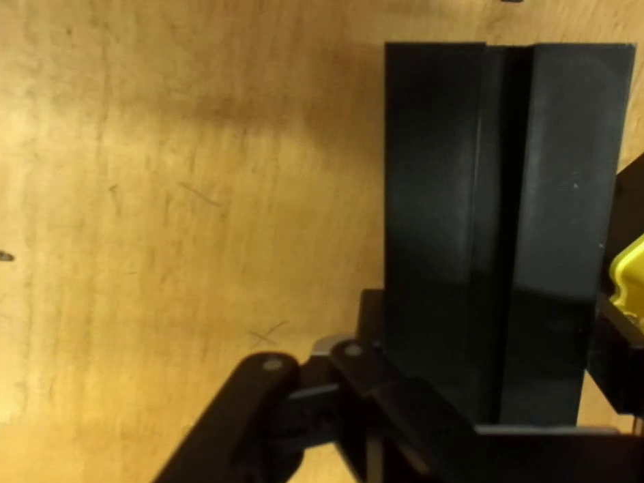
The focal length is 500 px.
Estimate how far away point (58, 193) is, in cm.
18.3
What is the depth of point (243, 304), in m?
0.210
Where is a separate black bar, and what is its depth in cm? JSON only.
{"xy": [580, 80], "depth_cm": 11.7}
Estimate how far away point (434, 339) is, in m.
0.142
